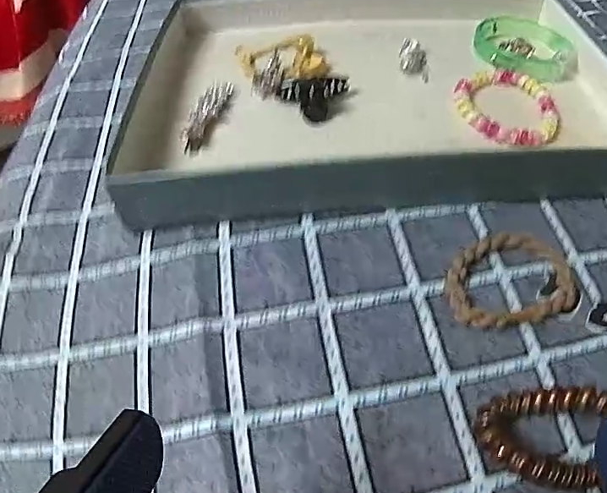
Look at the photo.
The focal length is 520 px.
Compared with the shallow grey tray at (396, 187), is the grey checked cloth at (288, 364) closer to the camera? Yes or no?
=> Yes
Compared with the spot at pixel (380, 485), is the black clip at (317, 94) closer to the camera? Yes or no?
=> No
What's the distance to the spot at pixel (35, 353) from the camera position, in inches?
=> 8.3 inches, roughly.
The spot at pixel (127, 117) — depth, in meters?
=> I'd say 0.255 meters.
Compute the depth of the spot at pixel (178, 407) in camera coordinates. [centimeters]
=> Approximately 18.9 centimeters.
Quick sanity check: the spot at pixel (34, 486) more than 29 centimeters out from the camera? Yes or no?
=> No
